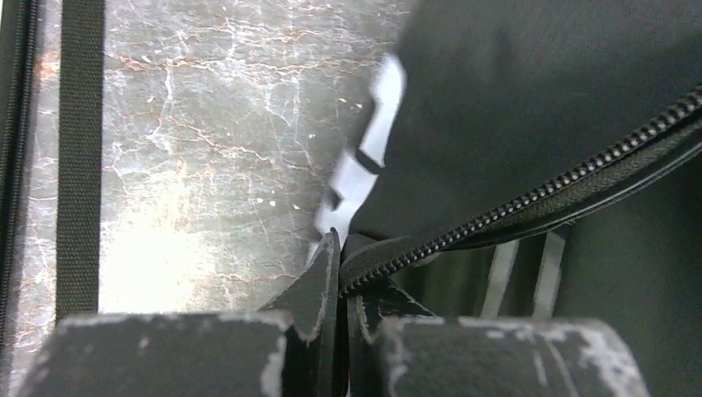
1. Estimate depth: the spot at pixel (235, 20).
Approximately 22.0 cm
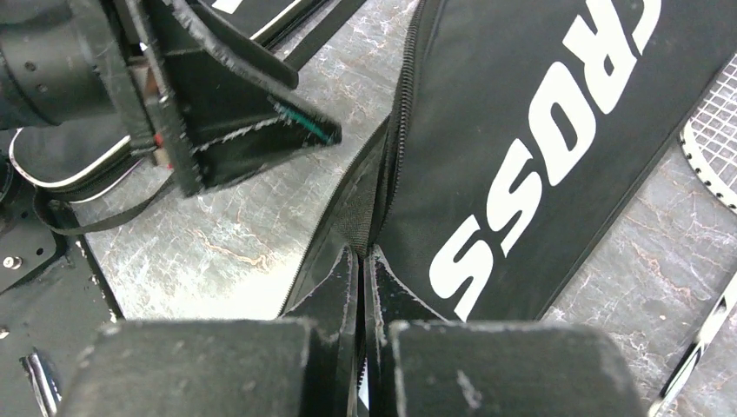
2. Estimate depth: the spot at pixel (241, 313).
Approximately 27.3 cm
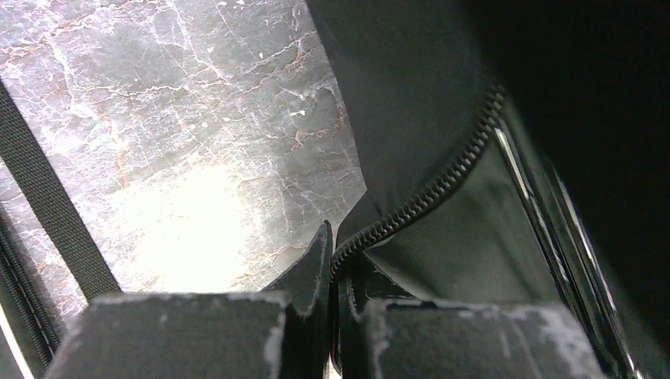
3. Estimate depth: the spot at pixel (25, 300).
Approximately 19.4 cm
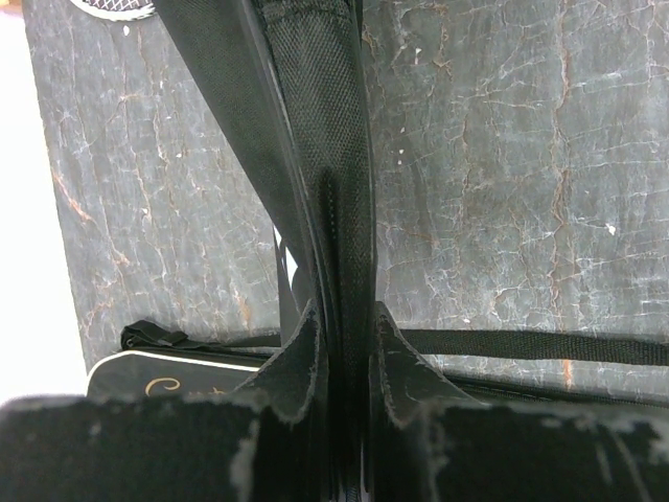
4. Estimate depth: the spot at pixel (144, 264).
Approximately 47.1 cm
